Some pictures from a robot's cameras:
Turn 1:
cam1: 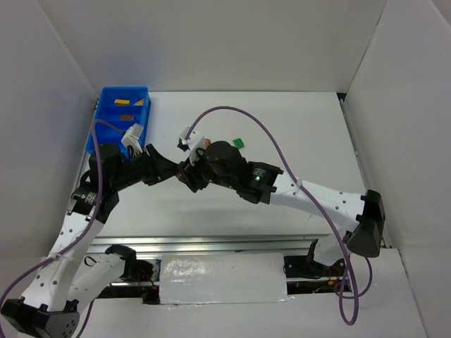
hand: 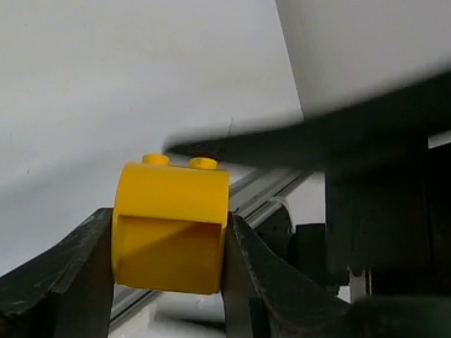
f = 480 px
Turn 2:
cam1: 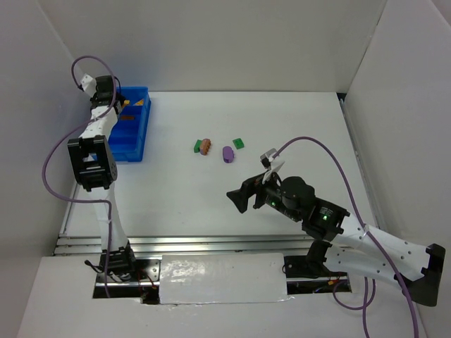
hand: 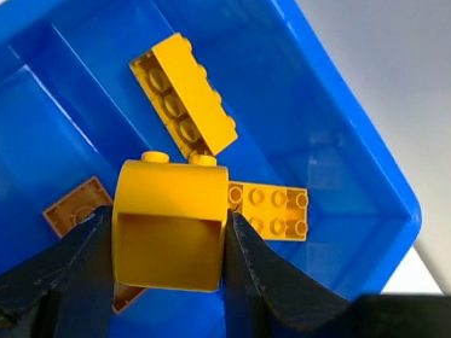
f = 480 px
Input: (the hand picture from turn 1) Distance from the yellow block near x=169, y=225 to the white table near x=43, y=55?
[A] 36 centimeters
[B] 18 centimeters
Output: A
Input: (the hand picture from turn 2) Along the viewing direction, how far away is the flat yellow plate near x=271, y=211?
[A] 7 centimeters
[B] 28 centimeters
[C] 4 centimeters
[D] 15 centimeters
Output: B
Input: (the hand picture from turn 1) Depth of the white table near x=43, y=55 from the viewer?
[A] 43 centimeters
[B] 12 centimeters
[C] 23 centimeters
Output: A
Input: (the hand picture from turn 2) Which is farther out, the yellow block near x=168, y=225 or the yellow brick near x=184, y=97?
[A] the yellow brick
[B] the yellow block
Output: A
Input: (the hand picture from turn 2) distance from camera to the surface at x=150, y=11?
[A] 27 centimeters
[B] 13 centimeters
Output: A
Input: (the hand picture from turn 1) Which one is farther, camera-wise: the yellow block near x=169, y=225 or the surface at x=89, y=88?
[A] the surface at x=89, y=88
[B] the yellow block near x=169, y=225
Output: A
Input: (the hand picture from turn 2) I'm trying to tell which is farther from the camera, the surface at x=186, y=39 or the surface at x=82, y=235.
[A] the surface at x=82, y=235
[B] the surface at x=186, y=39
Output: B
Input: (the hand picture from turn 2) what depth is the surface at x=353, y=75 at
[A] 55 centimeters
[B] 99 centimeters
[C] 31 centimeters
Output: C
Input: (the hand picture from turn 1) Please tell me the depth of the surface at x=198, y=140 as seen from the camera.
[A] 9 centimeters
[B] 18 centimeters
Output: B
